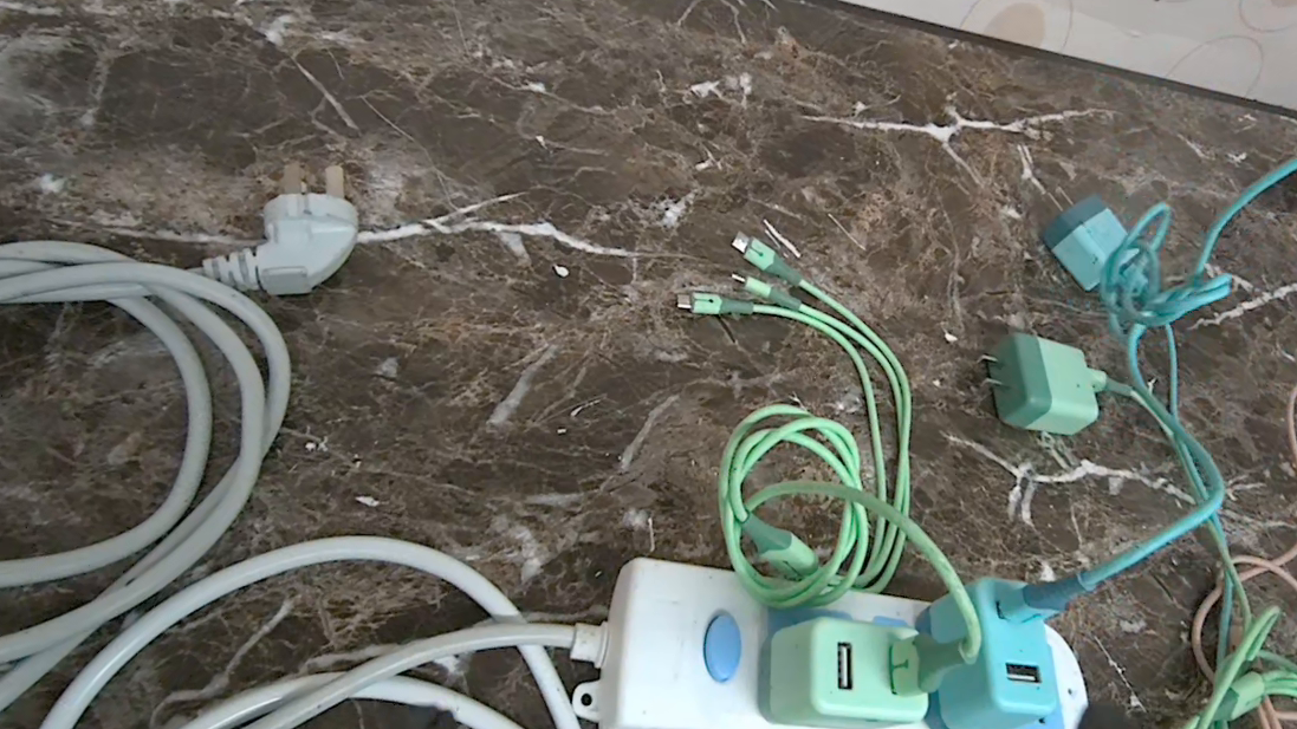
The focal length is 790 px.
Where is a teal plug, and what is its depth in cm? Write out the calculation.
Pixel: (1048, 386)
Endpoints: (990, 372), (1096, 400)
Apparent size = sqrt((1096 - 990)^2 + (400 - 372)^2) = 110 px
Actual size: about 5.4 cm
Depth = focal length * actual size / apparent size = 790 * 5.4 / 110 = 38.8 cm
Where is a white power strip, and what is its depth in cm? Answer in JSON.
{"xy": [654, 702], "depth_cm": 25.6}
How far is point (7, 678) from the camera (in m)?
0.212
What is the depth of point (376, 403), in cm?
30.0
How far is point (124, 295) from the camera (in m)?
0.274
